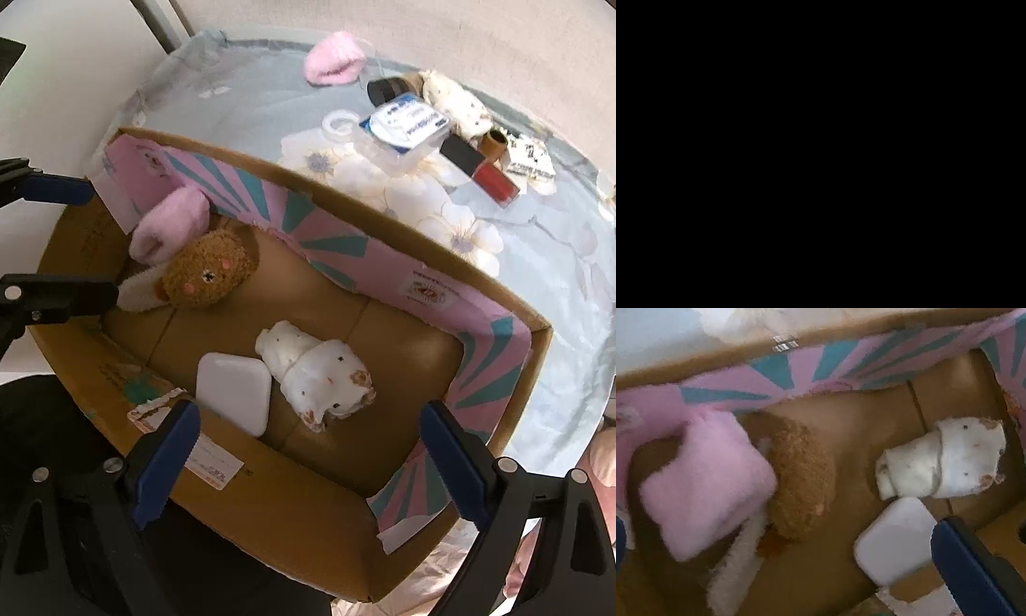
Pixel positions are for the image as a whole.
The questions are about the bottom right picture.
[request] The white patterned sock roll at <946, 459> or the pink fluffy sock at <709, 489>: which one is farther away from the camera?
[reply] white patterned sock roll
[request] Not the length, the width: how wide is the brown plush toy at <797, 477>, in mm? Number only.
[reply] 39
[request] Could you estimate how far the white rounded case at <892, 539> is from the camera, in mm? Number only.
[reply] 239
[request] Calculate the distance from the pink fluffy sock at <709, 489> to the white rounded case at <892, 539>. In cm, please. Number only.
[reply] 13.3
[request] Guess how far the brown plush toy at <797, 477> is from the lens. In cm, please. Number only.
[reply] 21.8
